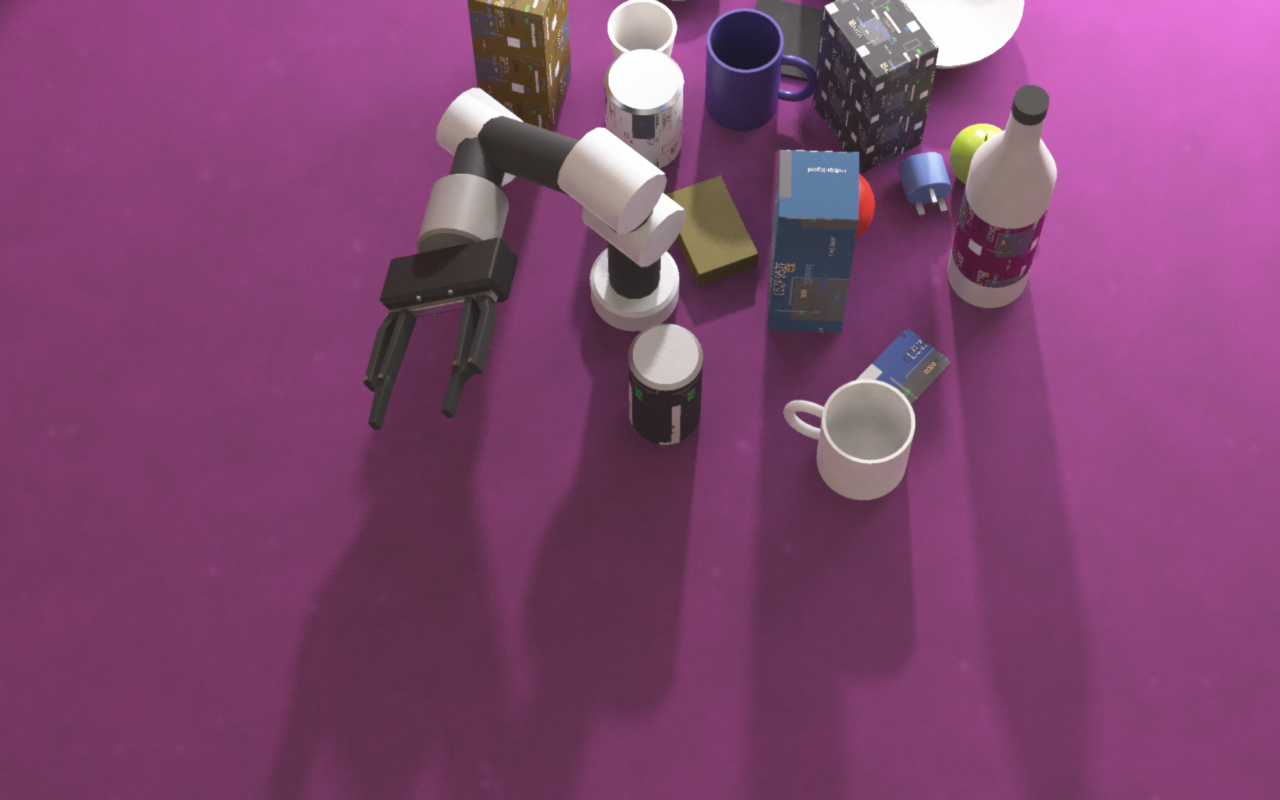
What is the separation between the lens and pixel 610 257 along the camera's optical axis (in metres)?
2.221

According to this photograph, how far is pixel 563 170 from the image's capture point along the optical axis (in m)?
2.068

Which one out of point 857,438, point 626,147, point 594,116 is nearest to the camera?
point 626,147

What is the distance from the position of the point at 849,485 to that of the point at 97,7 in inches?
35.97

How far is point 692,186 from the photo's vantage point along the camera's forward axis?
91.79 inches

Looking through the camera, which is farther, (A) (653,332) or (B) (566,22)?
(B) (566,22)

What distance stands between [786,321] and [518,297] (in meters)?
0.256

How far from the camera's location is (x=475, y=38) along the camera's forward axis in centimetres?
227.1

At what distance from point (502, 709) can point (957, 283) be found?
23.20 inches

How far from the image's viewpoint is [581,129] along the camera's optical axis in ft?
7.836

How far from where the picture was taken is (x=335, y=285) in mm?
2314

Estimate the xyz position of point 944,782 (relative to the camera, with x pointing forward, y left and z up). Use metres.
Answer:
(2.098, -0.263, -0.330)

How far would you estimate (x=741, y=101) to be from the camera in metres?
2.338

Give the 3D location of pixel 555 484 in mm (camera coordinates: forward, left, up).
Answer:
(2222, 77, -77)

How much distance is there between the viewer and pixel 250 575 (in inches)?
86.01

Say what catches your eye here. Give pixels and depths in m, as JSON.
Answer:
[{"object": "mug", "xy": [860, 437], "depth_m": 2.237}, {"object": "card", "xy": [907, 365], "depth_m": 2.273}]

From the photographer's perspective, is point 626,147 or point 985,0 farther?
point 985,0

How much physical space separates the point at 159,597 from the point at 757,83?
73.5cm
